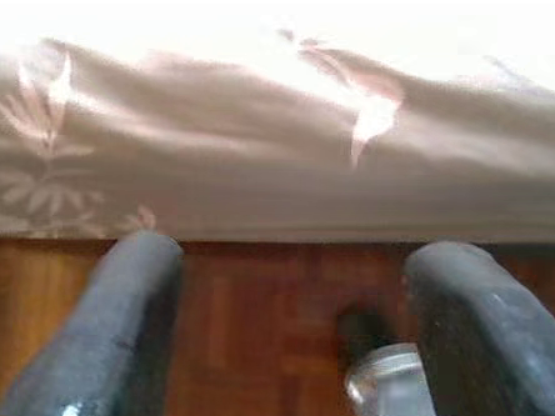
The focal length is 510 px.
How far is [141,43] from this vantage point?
26.5 cm

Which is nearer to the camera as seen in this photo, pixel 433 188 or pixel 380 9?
pixel 380 9

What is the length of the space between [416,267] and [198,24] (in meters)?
0.209

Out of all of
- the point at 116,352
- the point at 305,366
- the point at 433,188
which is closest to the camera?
the point at 116,352

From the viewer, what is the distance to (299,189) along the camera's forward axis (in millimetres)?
309

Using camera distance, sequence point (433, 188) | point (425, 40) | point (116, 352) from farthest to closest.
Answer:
1. point (433, 188)
2. point (425, 40)
3. point (116, 352)

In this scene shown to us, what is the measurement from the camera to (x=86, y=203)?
362 millimetres

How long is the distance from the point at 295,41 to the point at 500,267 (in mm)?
205

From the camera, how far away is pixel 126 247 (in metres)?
0.089

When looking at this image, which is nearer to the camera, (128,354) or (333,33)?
(128,354)

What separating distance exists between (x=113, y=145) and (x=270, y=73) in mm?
99

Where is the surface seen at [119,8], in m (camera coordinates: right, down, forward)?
(-0.085, -0.106, 0.267)

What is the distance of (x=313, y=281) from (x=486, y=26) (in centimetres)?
49.2

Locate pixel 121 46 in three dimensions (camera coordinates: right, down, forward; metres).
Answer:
(-0.083, -0.085, 0.266)

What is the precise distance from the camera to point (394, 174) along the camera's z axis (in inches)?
11.35

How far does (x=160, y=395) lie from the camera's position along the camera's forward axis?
0.078 meters

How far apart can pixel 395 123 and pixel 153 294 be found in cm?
22.0

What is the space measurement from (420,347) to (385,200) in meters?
0.220

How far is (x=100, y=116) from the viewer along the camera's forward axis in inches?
10.90

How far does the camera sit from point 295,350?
69.5cm

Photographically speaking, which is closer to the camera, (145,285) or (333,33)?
(145,285)

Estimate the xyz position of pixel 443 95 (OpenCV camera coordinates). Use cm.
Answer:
(8.5, -5.8, 26.4)

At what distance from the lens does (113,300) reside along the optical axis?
7.0cm
